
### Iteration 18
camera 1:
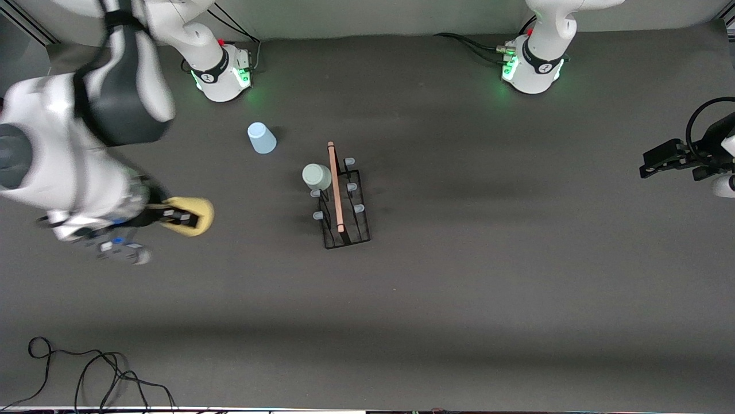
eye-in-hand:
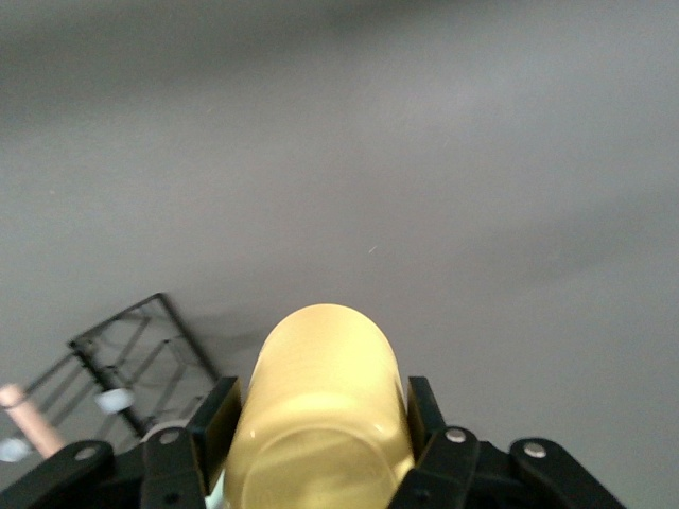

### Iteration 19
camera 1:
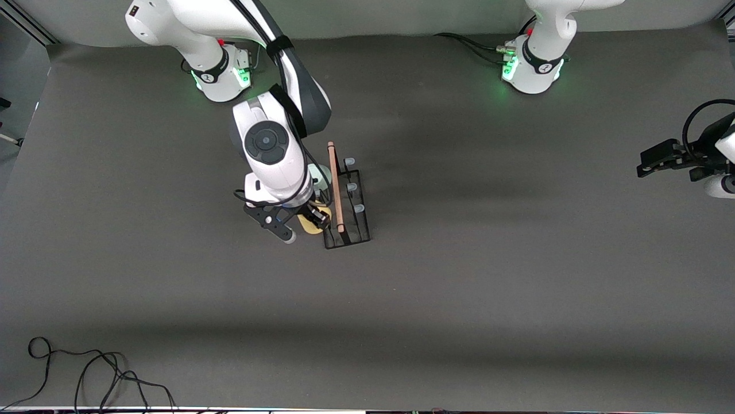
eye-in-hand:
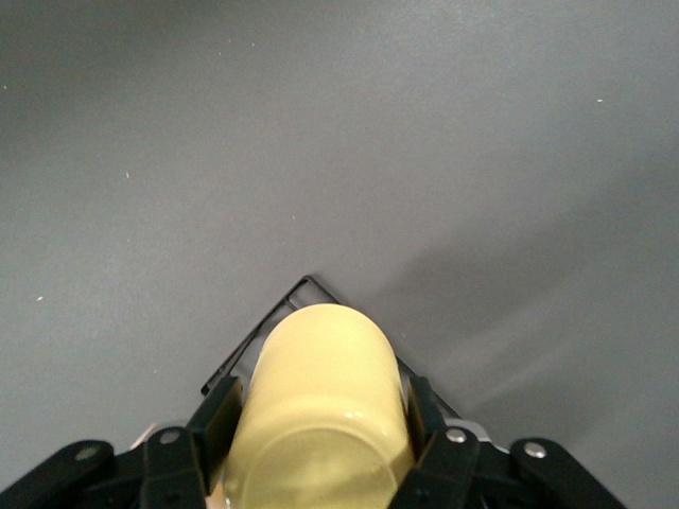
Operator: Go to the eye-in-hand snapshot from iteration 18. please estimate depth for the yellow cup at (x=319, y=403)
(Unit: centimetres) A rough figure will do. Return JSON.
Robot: {"value_cm": 12}
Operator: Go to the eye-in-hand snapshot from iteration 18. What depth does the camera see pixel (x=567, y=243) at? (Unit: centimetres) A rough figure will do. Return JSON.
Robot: {"value_cm": 51}
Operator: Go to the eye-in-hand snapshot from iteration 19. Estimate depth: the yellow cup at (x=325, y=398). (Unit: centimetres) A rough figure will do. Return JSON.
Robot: {"value_cm": 12}
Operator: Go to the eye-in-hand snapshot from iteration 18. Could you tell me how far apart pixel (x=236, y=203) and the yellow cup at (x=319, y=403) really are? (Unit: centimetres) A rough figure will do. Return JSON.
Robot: {"value_cm": 39}
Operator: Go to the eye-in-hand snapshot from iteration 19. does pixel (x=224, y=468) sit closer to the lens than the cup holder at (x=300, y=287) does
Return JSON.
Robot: {"value": true}
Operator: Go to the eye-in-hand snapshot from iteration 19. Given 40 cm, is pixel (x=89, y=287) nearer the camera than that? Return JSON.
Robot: {"value": true}
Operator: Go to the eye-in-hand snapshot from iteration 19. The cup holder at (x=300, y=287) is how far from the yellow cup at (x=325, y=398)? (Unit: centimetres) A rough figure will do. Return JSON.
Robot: {"value_cm": 21}
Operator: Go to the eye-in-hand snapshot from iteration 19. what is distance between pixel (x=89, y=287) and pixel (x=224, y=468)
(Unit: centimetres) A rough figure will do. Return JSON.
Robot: {"value_cm": 27}
